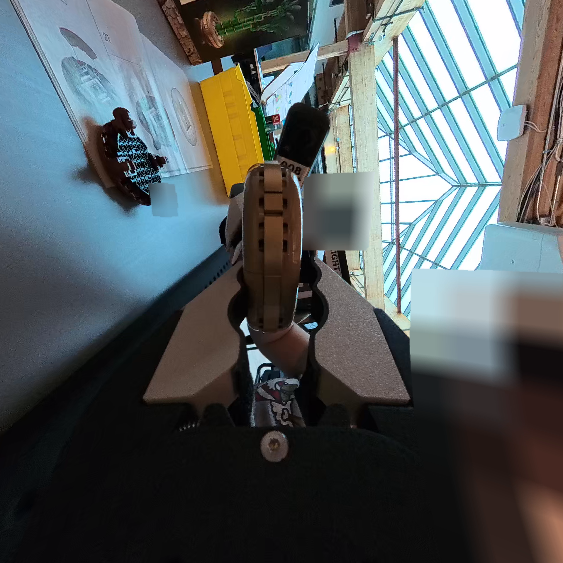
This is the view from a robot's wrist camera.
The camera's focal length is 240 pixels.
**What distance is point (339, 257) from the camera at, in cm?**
Somewhere near 83.3 cm.

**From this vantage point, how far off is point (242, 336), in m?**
Roughly 0.082 m.

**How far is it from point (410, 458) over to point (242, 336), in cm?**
About 5.5 cm apart.

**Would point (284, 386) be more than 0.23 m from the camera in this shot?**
Yes.

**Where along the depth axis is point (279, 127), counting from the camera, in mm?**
1312 mm, roughly.

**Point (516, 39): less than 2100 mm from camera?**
No.

